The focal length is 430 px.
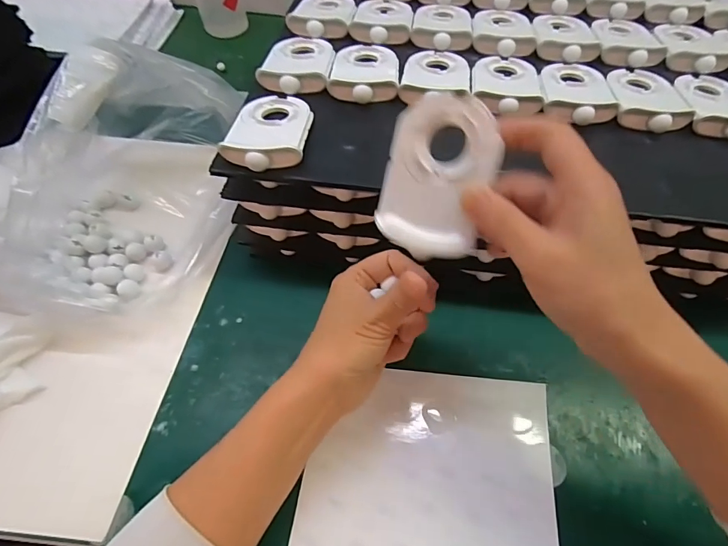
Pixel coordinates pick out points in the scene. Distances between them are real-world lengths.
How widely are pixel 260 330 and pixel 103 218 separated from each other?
203mm

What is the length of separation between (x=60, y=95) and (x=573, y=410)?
465 millimetres

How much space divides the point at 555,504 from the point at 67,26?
74.7 centimetres

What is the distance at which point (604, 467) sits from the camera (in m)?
0.295

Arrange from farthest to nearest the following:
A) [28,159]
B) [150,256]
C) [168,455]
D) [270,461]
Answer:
[150,256] > [28,159] > [168,455] > [270,461]

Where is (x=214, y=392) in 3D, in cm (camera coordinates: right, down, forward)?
(-11.3, 9.2, 34.6)

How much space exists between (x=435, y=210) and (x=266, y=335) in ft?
0.661

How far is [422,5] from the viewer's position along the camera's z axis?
45.4cm

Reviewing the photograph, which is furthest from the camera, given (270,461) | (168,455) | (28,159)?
(28,159)

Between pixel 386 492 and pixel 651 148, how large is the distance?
32.8cm

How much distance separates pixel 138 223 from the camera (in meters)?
0.449

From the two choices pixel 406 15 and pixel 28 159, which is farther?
pixel 406 15

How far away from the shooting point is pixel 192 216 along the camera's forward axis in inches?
18.36

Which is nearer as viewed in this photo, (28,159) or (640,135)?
(640,135)

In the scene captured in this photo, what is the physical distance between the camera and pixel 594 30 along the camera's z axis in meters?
0.411

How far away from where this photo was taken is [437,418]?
0.320m

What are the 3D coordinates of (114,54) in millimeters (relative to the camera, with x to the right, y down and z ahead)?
(-207, -183, 384)

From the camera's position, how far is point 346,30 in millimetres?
419

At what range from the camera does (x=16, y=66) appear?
0.528 meters

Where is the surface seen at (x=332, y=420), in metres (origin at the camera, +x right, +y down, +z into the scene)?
(-0.019, 0.095, 0.279)

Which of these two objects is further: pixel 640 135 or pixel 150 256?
pixel 150 256

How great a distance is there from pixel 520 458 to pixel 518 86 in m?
0.295

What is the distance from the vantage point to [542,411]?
1.039 feet
